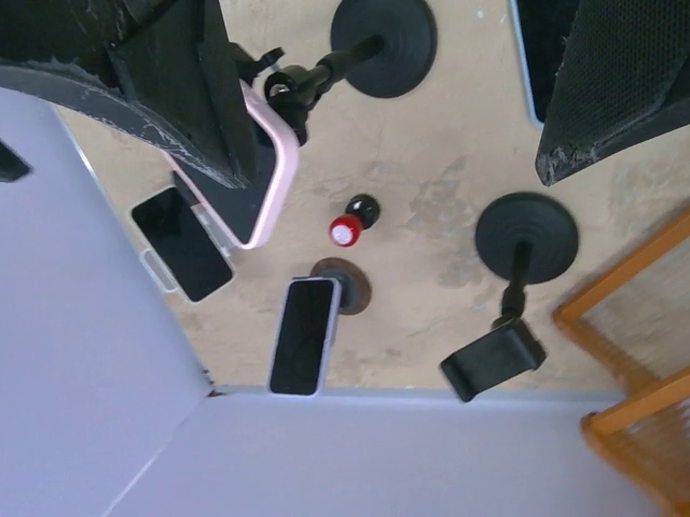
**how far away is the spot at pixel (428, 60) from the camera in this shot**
0.454 m.

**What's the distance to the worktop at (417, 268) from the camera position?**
0.594 m.

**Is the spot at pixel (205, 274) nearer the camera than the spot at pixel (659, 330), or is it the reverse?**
The spot at pixel (659, 330).

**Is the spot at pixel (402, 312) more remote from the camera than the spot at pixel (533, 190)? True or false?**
True.

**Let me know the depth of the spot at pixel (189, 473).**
0.767 m.

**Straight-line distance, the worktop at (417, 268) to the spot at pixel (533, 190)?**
0.175 m.

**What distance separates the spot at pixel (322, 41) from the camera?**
0.498 m.

